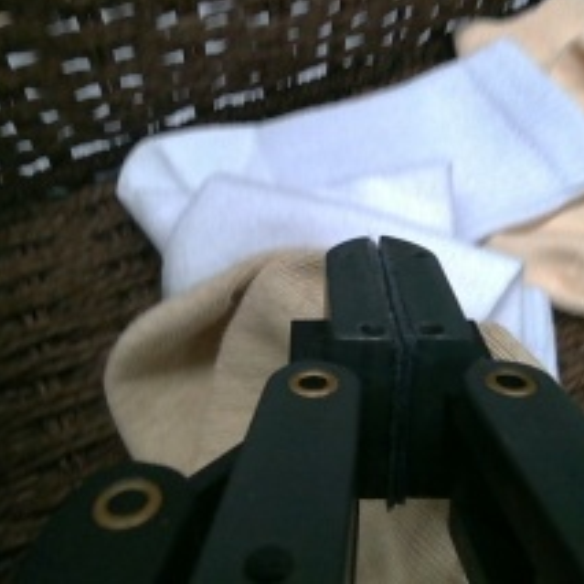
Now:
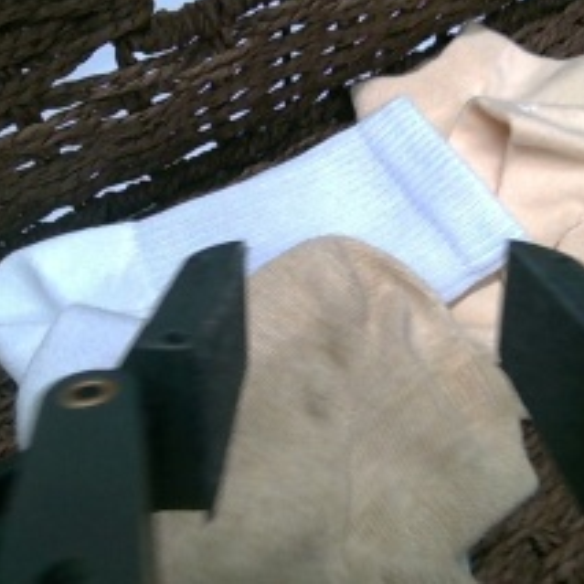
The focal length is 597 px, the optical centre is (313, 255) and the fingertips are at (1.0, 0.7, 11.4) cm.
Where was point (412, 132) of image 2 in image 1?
[515, 68]
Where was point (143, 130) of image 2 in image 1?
[278, 37]
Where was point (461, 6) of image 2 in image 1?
out of view
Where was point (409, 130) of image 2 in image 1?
[512, 66]
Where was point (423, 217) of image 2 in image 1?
[523, 141]
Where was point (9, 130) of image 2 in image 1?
[171, 20]
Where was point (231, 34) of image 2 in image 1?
out of view
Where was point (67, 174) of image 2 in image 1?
[203, 73]
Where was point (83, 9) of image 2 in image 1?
out of view
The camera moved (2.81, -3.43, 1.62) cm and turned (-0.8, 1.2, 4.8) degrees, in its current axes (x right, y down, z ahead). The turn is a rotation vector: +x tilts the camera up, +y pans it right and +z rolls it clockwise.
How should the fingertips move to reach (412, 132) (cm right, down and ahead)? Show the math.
Match in image 1: (515, 68)
Lens distortion: small
With the camera's turn undone = (515, 68) rotated by (0.8, -1.2, -4.8) degrees = (485, 44)
Disparity in y = 44 − 132 = -88 px
Pixels from centre = 44 − 255 = -211 px
Depth = (focal length × move down − pixels from centre × move ahead) / disparity = (597 × (-3.43) − (-211) × 1.62) / (-88) = (-2047.71 − (-341.82)) / (-88) = -1705.89 / (-88) = 19.4 cm
Right of the camera = (x − centre x) × depth / focal length = (412 − 313) × 19.4 / 597 = 3.2 cm
Down from the camera = (y − centre y) × depth / focal length = (132 − 255) × 19.4 / 597 = -4.0 cm
From the fingertips = (right, down, depth) − fingertips = (3.2, -4.0, 19.4) − (1.0, 0.7, 11.4) = (2.2, -4.7, 8.0) cm
Between the fingers? no
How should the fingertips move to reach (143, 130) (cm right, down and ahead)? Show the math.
Match in image 1: (278, 37)
Lens distortion: small
With the camera's turn undone = (278, 37) rotated by (0.8, -1.2, -4.8) degrees = (247, 31)
Disparity in x = 247 − 143 = 104 px
Pixels from centre = 247 − 313 = -66 px
Depth = (focal length × move right − pixels from centre × move ahead) / disparity = (597 × 2.81 − (-66) × 1.62) / 104 = (1677.57 − (-106.92)) / 104 = 1784.49 / 104 = 17.2 cm
Right of the camera = (x − centre x) × depth / focal length = (143 − 313) × 17.2 / 597 = -4.9 cm
Down from the camera = (y − centre y) × depth / focal length = (130 − 255) × 17.2 / 597 = -3.6 cm
From the fingertips = (right, down, depth) − fingertips = (-4.9, -3.6, 17.2) − (1.0, 0.7, 11.4) = (-5.9, -4.3, 5.8) cm
Between the fingers? no
